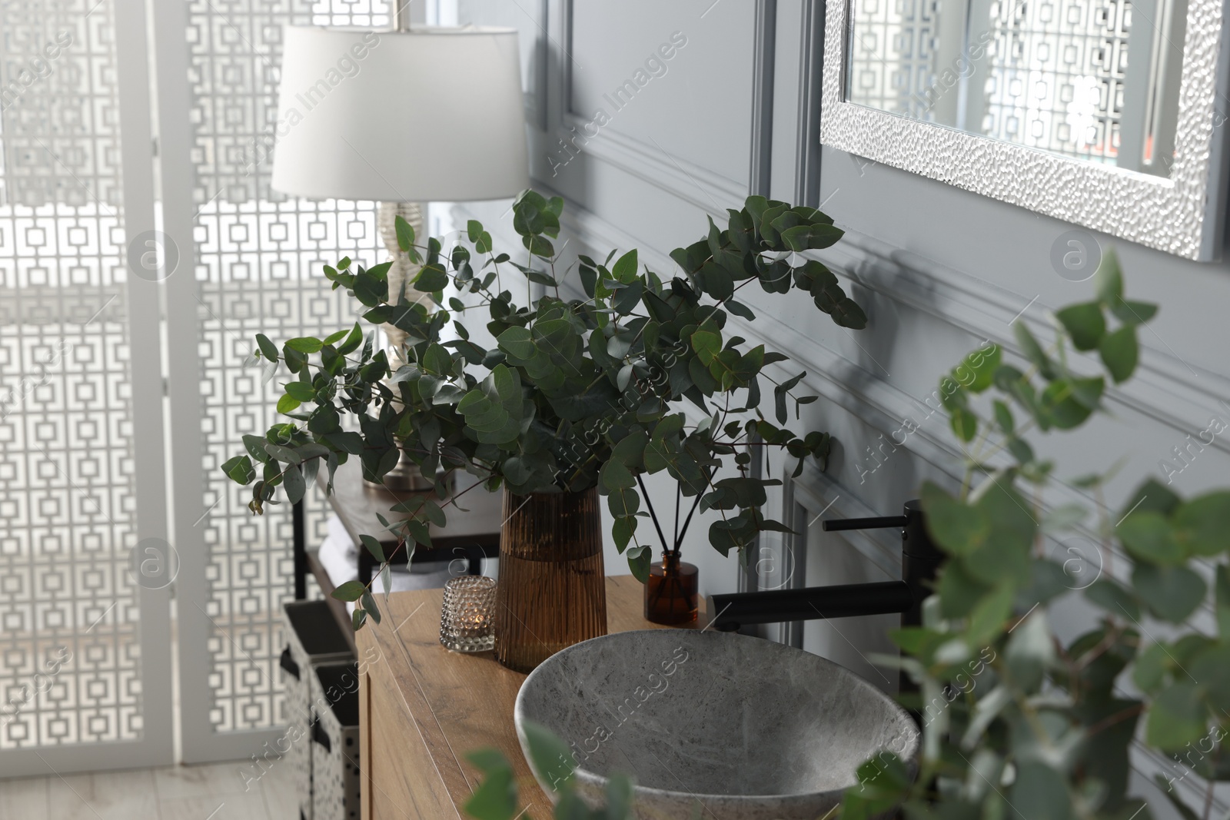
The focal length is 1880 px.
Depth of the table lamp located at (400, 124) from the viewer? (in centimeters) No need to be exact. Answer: approx. 284 cm
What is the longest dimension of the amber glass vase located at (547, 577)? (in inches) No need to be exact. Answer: approx. 8 in
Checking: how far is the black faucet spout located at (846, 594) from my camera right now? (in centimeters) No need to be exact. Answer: approx. 180 cm
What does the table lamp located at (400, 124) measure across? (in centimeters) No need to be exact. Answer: approx. 37 cm
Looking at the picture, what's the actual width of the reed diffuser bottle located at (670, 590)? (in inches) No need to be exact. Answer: approx. 2 in
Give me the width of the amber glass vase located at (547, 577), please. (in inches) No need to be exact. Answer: approx. 5 in
